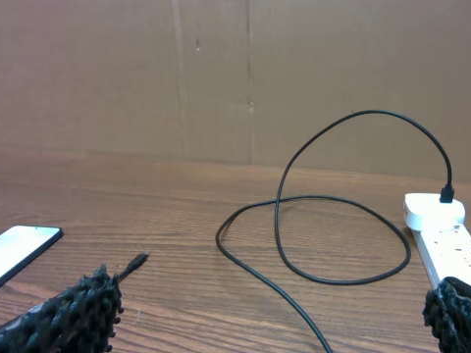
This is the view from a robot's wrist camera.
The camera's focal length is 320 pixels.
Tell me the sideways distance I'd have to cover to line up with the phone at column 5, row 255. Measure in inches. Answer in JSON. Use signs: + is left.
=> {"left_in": 13.2}
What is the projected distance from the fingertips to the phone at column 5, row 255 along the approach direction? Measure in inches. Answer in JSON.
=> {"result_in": 9.1}
